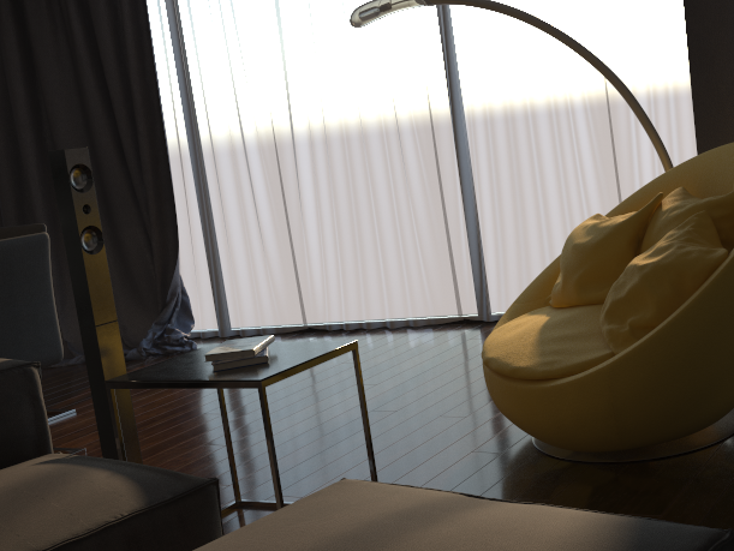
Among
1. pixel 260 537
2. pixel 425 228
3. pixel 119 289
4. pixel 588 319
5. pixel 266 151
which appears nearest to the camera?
pixel 260 537

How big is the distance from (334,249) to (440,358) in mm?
1459

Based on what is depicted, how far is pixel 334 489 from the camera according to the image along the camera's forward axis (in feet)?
8.29

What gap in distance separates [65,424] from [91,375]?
190cm

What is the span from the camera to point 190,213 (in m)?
7.20

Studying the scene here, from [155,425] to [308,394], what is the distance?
694 millimetres

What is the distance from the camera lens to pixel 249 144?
22.6 ft

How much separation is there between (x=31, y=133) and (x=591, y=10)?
12.6ft

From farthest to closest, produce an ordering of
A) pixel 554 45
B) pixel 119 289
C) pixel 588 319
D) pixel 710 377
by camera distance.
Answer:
pixel 119 289 > pixel 554 45 > pixel 588 319 > pixel 710 377

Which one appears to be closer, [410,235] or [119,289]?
[410,235]

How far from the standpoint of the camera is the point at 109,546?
2593mm

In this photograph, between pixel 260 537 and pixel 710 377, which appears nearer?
pixel 260 537

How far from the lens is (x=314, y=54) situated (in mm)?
6625

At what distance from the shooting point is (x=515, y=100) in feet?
19.6

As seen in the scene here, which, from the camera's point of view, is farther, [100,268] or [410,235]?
[410,235]

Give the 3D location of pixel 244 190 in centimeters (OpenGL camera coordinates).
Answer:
(-76, 55, -700)

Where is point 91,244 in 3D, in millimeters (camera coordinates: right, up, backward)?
(-884, 107, -3704)

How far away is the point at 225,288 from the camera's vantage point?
285 inches

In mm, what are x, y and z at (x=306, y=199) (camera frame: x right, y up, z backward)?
(-364, 473, -6763)

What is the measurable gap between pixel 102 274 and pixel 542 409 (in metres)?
1.51

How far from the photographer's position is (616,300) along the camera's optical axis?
11.2 feet

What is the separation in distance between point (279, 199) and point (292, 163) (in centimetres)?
25

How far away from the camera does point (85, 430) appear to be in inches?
209
